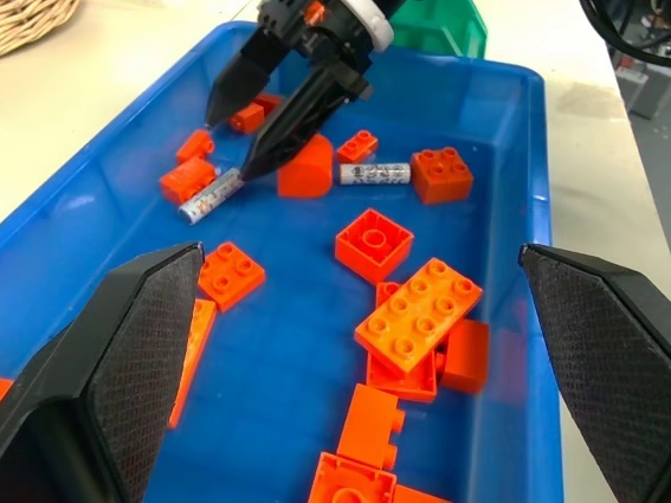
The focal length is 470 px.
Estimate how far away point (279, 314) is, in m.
0.239
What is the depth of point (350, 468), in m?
0.175
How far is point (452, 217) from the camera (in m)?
0.286
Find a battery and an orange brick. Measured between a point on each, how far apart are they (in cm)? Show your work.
Battery: at (353, 174), depth ≈ 29.5 cm
Orange brick: at (408, 326), depth ≈ 21.1 cm
Offset in the image plane ≈ 8.0 cm
Depth offset = 29.5 - 21.1 = 8.4 cm
Distance = √(offset in the image plane² + depth offset²) = √(8.0² + 8.4²) = 11.6 cm
